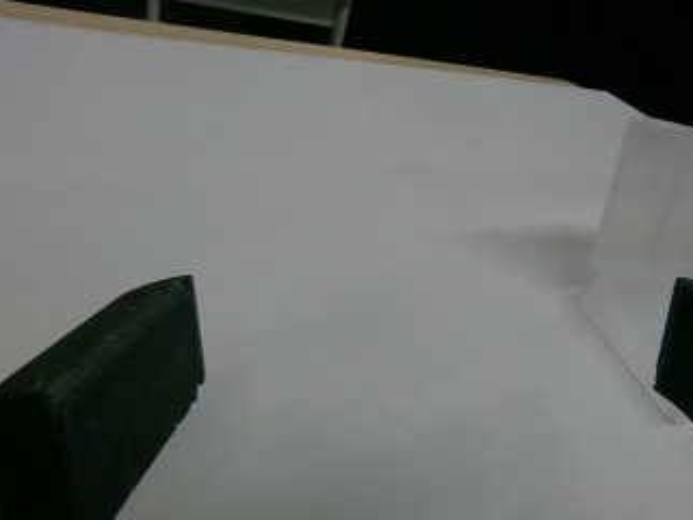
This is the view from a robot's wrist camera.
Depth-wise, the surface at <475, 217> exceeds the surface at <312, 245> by 53 millimetres.
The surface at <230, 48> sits 387 millimetres from the camera.
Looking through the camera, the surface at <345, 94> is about 370 millimetres away.
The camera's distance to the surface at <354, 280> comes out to 206 millimetres.
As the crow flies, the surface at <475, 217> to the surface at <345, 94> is 163 millimetres.
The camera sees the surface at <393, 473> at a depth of 142 millimetres.
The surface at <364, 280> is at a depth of 208 millimetres.
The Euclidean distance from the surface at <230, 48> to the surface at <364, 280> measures 273 millimetres.
